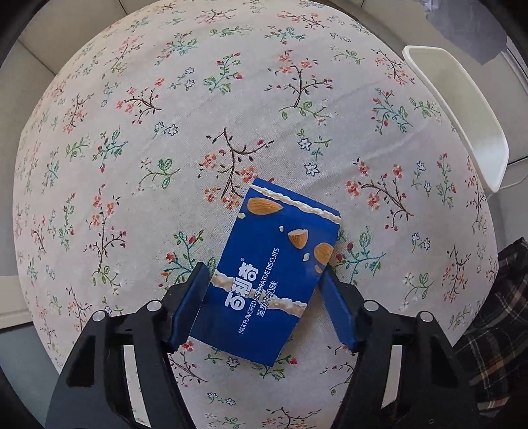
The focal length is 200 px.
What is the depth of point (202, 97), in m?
0.14
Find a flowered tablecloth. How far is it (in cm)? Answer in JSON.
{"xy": [165, 148], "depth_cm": 13.1}
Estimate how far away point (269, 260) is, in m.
0.11
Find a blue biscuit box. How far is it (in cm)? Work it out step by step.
Pixel: (274, 271)
Endpoints: (221, 256), (312, 294)
Apparent size = √((312 − 221)² + (294 − 256)²) = 99 px
Actual size ≈ 5.4 cm
Depth = focal length × actual size ÷ apparent size = 200 × 5.4 ÷ 99 = 10.9 cm
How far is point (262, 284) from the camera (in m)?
0.11
